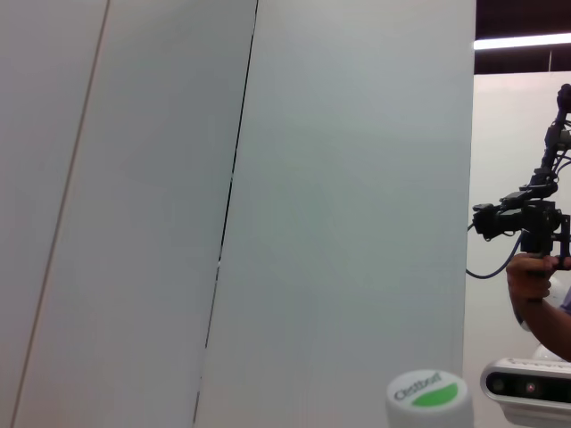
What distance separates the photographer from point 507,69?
452.2cm

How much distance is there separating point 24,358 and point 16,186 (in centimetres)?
15.8

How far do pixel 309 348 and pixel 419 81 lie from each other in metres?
0.485

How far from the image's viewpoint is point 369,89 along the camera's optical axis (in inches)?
37.23

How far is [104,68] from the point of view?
0.593 m

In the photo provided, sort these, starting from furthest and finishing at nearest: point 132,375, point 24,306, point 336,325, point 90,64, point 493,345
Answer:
point 493,345 → point 336,325 → point 132,375 → point 90,64 → point 24,306

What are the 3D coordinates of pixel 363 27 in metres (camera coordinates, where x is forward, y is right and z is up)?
(0.976, 0.150, 0.338)

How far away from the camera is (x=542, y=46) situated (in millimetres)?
4473

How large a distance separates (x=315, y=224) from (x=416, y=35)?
1.237ft

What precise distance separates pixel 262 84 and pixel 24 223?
1.916 ft

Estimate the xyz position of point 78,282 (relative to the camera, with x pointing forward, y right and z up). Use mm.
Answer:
(572, -209, -69)

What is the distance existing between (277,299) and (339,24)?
19.86 inches

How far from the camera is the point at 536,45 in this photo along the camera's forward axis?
4469 millimetres

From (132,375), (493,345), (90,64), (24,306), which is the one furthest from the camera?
(493,345)

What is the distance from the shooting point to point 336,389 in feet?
2.736

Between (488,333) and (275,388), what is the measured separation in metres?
2.013

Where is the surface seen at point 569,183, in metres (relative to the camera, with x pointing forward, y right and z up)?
(3.296, 1.742, 0.199)

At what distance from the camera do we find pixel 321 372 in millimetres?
845

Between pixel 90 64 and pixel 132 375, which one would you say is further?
pixel 132 375

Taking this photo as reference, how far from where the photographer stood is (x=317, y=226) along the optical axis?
2.970ft

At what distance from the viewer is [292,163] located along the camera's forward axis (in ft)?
3.084

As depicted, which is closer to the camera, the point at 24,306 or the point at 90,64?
the point at 24,306

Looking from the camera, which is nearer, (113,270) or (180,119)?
(113,270)
